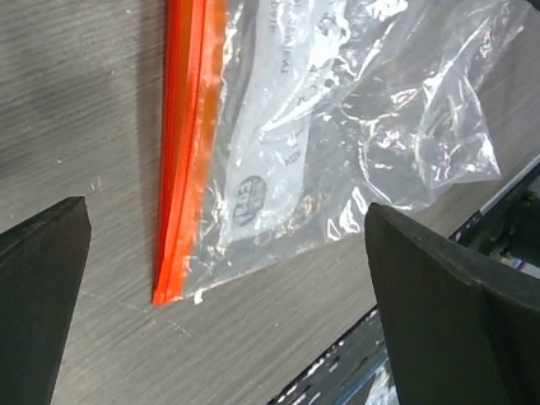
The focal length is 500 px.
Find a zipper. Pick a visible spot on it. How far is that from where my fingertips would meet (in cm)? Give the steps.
Where the fingertips would meet: pixel (225, 210), depth ~ 14.9 cm
Zipper: pixel (189, 61), depth ~ 17.2 cm
Forward = object depth - fingertip depth = 17.2 - 14.9 = 2.3 cm
Right of the fingertips ~ -1.3 cm
Down from the fingertips ~ -4.9 cm
Distance = sqrt(forward**2 + right**2 + down**2) = sqrt(2.3**2 + (-1.3)**2 + (-4.9)**2) = 5.6 cm
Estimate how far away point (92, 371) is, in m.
0.209
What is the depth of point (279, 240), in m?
0.264
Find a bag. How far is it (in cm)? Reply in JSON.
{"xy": [361, 75], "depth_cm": 26.5}
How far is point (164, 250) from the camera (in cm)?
20.3
